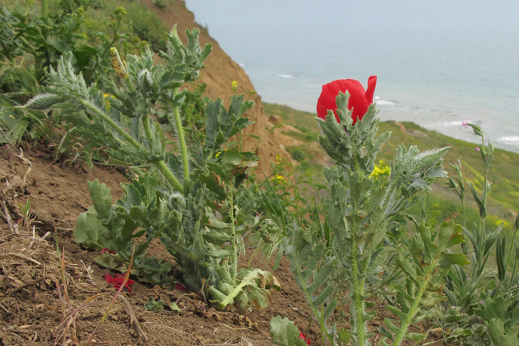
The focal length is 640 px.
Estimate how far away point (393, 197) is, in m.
0.64
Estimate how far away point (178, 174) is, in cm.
76.0
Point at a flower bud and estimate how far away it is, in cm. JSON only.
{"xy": [42, 102], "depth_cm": 70.3}
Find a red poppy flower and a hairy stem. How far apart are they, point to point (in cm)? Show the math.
Red poppy flower: at (354, 100), depth: about 62.5 cm
Hairy stem: at (359, 322), depth: about 61.9 cm
Offset across the image: about 21.6 cm
Depth offset = 62.5 - 61.9 = 0.6 cm
Total distance = sqrt(offset across the image^2 + depth offset^2) = sqrt(21.6^2 + 0.6^2) = 21.6 cm
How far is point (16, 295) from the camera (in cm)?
61.8
